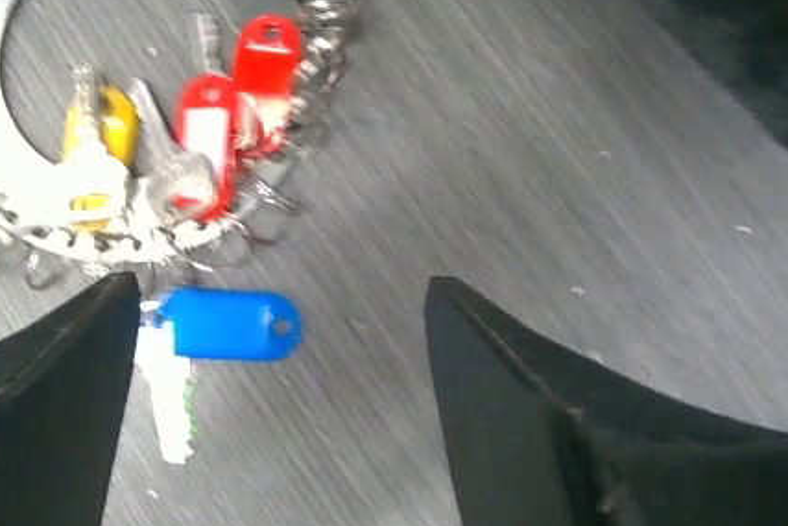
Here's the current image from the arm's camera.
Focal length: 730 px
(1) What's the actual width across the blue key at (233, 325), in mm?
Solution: 22 mm
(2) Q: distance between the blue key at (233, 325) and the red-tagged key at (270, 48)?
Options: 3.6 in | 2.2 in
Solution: 3.6 in
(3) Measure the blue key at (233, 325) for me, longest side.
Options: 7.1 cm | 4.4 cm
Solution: 4.4 cm
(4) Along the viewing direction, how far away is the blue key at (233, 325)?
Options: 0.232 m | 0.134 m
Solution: 0.232 m
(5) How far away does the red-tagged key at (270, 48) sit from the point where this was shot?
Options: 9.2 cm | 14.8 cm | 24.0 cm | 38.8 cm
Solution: 24.0 cm
